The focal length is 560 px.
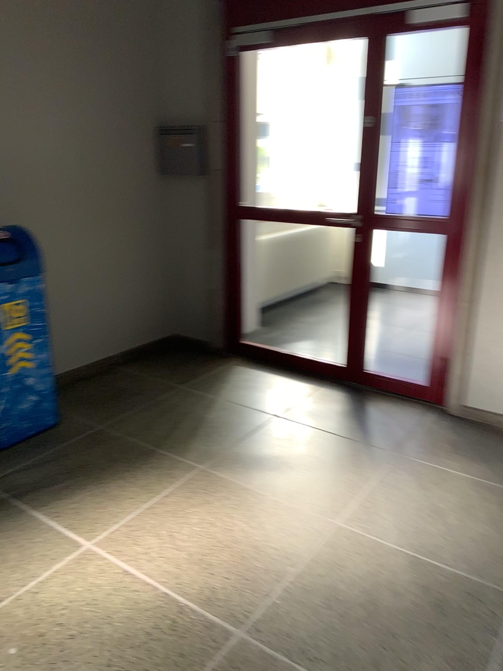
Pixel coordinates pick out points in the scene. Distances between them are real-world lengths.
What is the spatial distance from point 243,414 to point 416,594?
1.52 metres

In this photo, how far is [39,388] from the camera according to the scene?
9.57ft

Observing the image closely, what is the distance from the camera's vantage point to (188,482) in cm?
256

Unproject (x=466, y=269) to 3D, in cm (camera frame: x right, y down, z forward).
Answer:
(116, -34, 302)

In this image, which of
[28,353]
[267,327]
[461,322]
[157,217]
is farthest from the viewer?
[267,327]

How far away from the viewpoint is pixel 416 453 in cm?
282

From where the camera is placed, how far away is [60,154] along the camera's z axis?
3348mm

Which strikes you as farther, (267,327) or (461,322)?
(267,327)

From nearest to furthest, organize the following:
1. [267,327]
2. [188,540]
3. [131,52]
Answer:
[188,540] → [131,52] → [267,327]

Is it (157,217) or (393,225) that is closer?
(393,225)

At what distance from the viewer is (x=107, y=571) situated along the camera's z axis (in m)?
2.01

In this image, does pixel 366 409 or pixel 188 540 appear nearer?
pixel 188 540

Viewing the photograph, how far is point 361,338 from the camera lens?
3648 millimetres

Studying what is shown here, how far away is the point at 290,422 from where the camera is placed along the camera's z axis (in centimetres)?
315

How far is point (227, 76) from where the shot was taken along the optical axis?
366 cm

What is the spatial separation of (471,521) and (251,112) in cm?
309

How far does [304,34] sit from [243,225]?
1347 millimetres

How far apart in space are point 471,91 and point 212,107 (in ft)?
5.61

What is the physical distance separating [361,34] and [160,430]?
2458mm

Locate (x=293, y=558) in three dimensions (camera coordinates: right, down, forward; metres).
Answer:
(0.15, 0.84, 2.09)

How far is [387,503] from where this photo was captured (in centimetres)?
242

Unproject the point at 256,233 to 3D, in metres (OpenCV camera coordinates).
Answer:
(0.03, -0.80, 4.48)

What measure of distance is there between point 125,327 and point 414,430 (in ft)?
7.02
